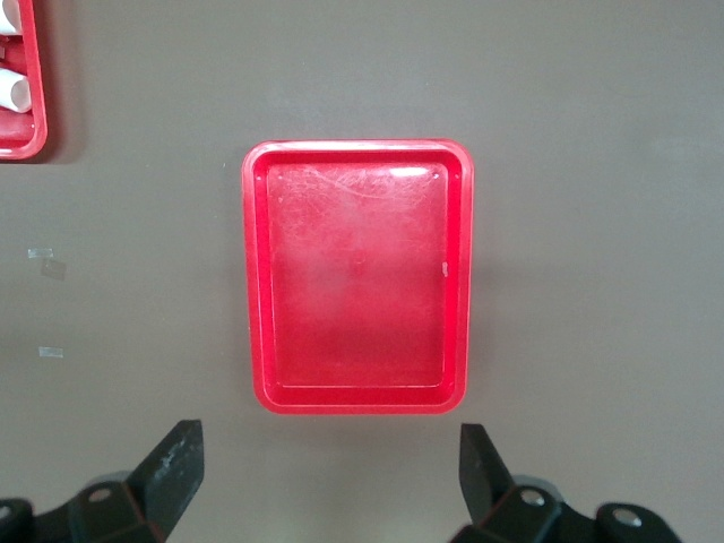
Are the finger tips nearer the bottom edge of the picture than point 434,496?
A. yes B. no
B. no

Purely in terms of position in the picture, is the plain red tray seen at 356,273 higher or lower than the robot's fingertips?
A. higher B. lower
A. higher

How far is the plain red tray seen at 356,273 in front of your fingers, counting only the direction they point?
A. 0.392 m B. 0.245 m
A. 0.392 m

